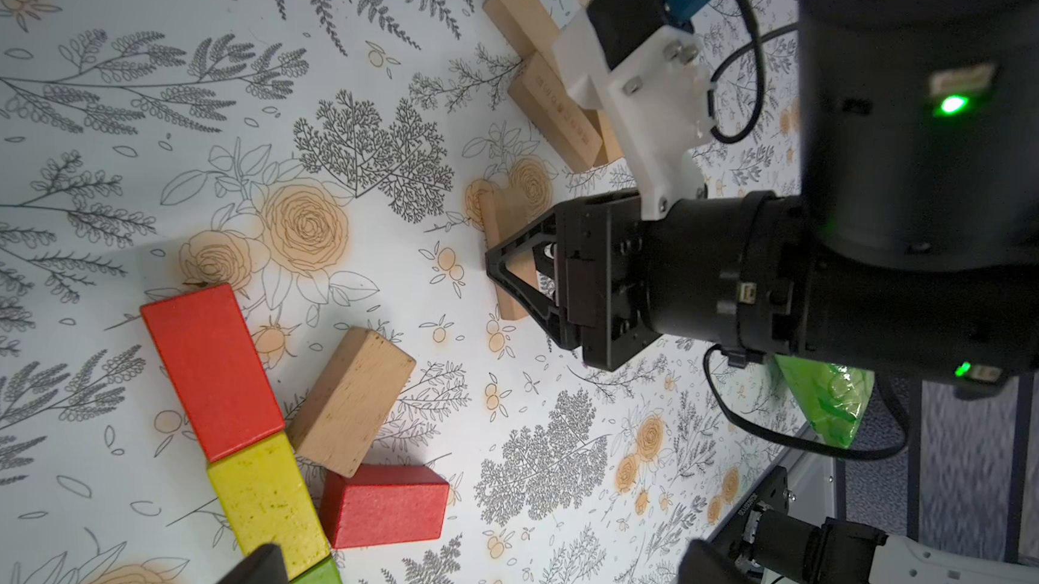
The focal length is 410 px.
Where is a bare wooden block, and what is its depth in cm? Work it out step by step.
Location: (536, 91)
Endpoints: (522, 70), (592, 167)
Apparent span = √((592 - 522)² + (167 - 70)²) = 120 px
True span ≈ 7.5 cm
Distance = focal length × true span / apparent span = 410 × 7.5 / 120 = 25.6 cm
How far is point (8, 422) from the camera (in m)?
0.144
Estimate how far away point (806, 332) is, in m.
0.140
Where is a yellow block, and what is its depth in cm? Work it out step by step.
Location: (259, 485)
Endpoints: (244, 449), (299, 573)
Apparent span = √((299 - 244)² + (573 - 449)²) = 136 px
True span ≈ 5.8 cm
Distance = focal length × true span / apparent span = 410 × 5.8 / 136 = 17.5 cm
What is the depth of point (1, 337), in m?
0.142
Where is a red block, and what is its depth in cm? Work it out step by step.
Location: (199, 332)
Endpoints: (184, 295), (250, 444)
Apparent span = √((250 - 184)² + (444 - 295)²) = 163 px
True span ≈ 5.9 cm
Distance = focal length × true span / apparent span = 410 × 5.9 / 163 = 14.8 cm
